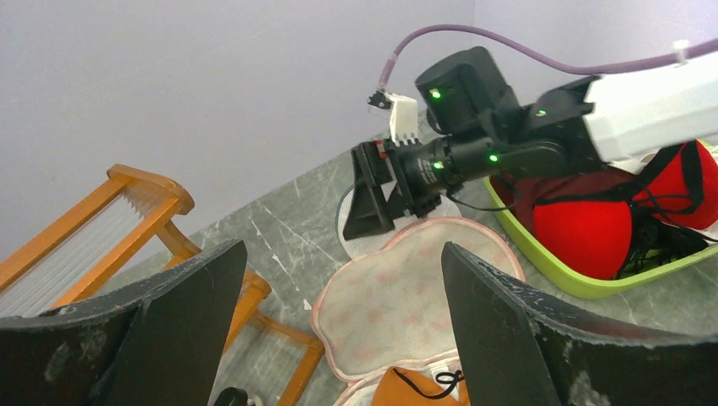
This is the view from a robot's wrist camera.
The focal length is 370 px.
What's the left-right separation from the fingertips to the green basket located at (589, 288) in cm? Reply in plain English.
That's 30.2 centimeters right.
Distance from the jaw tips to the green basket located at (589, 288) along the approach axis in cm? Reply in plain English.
13.3 centimeters forward.
